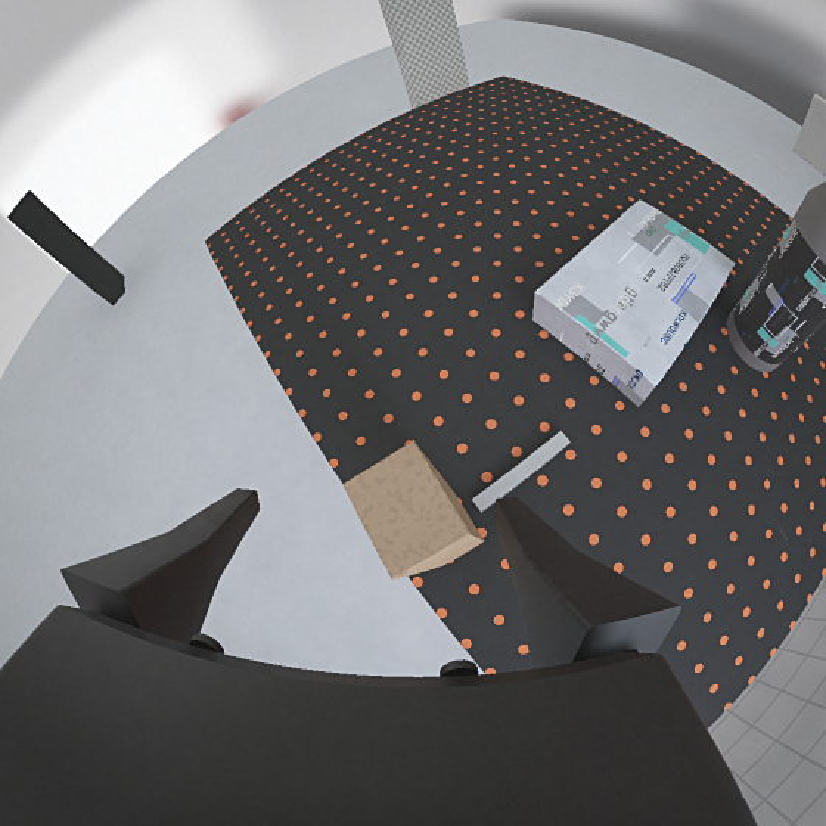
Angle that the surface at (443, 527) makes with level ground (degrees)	0
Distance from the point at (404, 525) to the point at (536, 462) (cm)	14.3
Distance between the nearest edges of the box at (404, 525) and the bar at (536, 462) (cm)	0.8
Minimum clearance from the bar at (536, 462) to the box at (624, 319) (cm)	5.9
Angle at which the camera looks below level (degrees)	65
